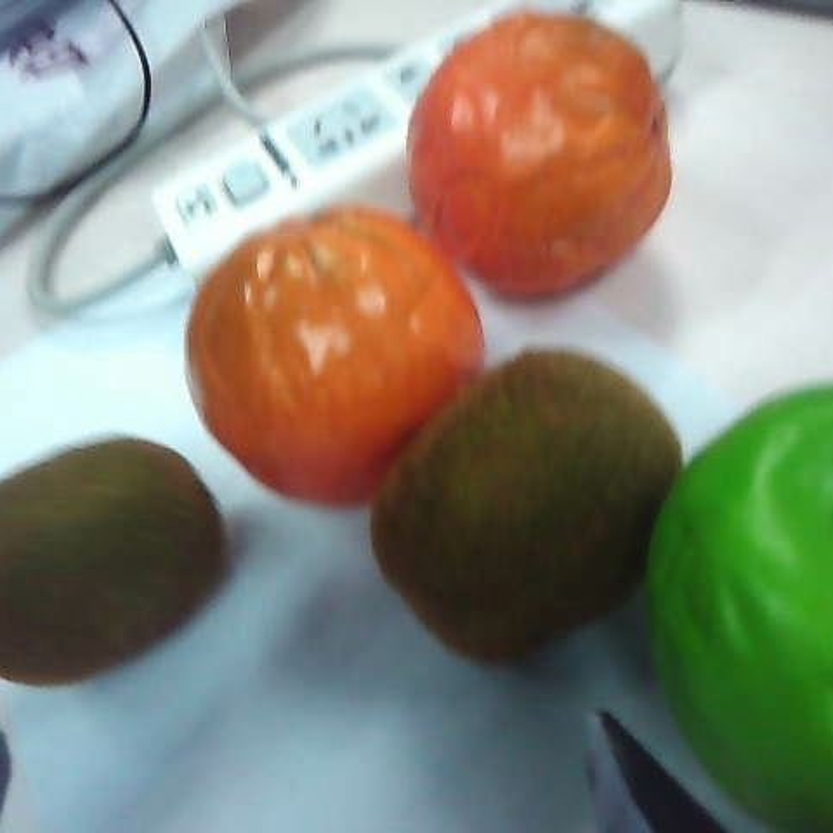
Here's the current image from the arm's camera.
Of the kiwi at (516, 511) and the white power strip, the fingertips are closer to the kiwi.
